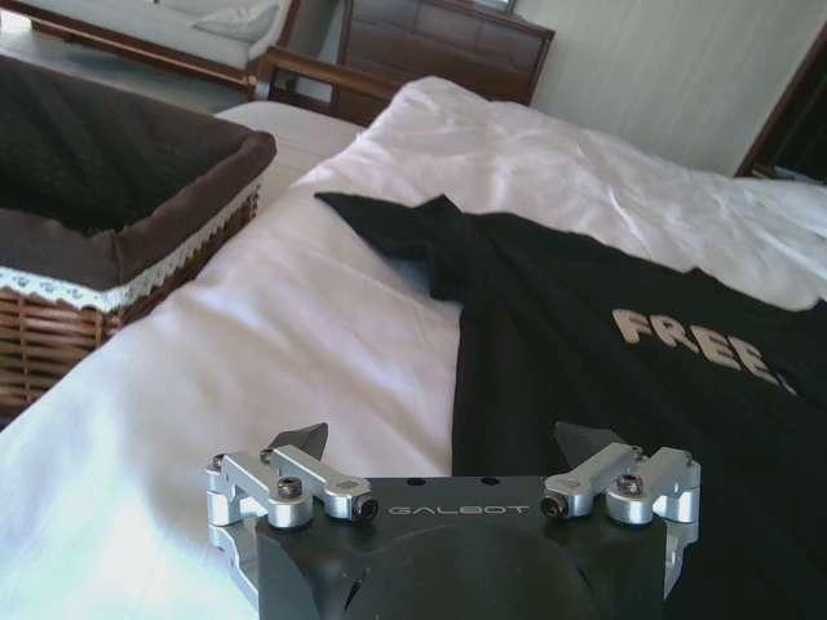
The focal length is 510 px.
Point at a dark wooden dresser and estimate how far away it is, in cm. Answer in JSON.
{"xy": [486, 51], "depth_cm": 267.3}
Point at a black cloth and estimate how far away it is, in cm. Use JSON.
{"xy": [578, 335], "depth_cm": 41.6}
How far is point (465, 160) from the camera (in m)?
0.814
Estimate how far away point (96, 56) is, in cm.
296.5
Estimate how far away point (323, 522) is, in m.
0.125
